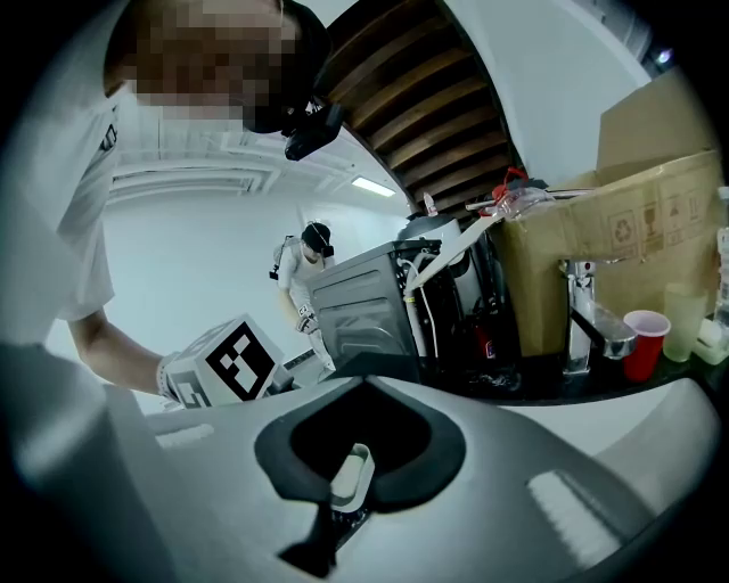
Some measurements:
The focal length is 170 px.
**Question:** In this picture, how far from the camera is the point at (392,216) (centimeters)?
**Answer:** 415.9 centimeters.

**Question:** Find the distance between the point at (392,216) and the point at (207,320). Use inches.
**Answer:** About 166.1 inches.

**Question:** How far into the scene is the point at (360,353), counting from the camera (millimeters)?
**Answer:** That's 502 millimeters.

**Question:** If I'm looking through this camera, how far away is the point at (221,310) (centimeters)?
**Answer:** 144.7 centimeters.

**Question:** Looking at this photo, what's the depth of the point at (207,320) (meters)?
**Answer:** It's roughly 1.332 meters from the lens.

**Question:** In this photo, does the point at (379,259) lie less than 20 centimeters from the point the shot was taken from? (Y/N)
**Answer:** N

